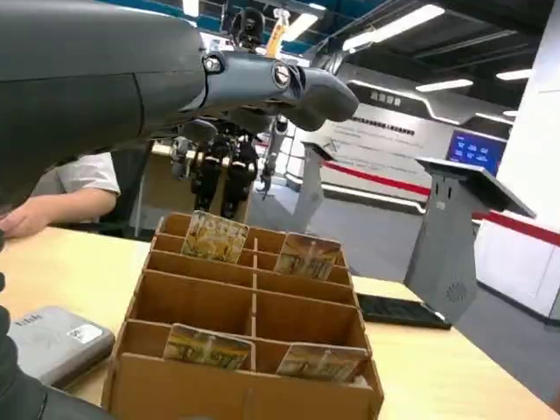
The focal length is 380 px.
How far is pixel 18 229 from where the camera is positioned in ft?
1.859

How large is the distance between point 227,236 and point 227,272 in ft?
0.107

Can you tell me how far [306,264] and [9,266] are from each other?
16.07 inches

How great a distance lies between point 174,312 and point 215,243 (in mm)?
70

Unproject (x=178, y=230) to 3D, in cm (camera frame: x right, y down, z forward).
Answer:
(-10.3, 2.1, 37.7)

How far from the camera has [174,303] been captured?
0.317 metres

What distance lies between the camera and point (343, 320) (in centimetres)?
34.4

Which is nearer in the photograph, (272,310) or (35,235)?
(272,310)

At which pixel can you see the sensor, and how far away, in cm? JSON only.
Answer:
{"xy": [59, 331], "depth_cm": 31.7}

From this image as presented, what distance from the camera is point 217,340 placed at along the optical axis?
23.6 cm

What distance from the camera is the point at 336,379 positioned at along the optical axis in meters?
0.282

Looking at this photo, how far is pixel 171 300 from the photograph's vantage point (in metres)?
0.316

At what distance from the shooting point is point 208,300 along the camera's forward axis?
321 mm

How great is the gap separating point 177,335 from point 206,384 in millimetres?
51

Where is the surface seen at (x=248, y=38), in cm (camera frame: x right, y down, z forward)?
(-20.7, -110.2, 242.2)

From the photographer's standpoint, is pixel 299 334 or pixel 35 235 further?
pixel 35 235

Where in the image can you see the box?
(251, 351)

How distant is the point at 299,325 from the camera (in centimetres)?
33.9
